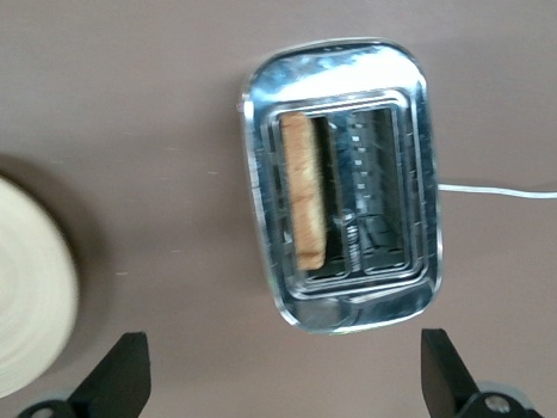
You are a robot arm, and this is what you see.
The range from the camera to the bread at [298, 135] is 35.8cm.
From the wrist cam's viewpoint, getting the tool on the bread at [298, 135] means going up.
